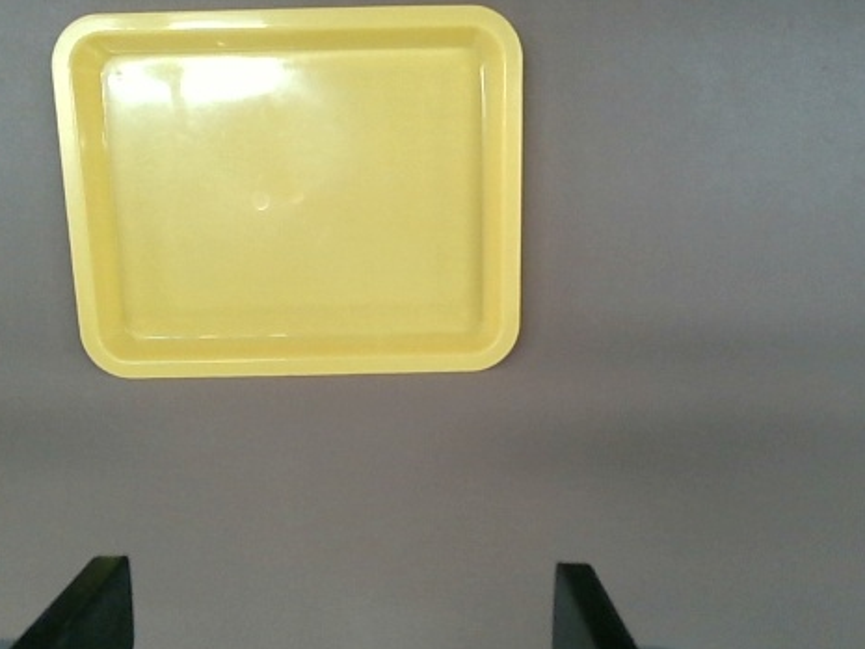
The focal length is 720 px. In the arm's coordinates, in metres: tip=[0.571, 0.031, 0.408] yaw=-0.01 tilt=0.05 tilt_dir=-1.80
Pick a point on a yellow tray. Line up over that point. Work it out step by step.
Yellow tray: pixel (291, 190)
Going straight down, the gripper lands at: (384, 304)
Offset right in the picture ≈ -0.070 m
Offset up in the picture ≈ 0.089 m
Picture right, in the arm's axes = (cos(yaw), sin(yaw)) = (cos(-0.01), sin(-0.01)) = (1.000, -0.010)
Picture up, in the arm's axes = (-sin(yaw), cos(yaw)) = (0.010, 1.000)
Move = offset right × picture right + offset up × picture up = -0.070 × (1.000, -0.010) + 0.089 × (0.010, 1.000) = (-0.069, 0.090) m
Target = tip + move = (0.571, 0.031) + (-0.069, 0.090) = (0.502, 0.121) m
Distance to move = √((-0.069)² + 0.090²) = 0.113 m
Lined up to begin with (within 0.02 m)? 0.113 ≥ 0.02, so no
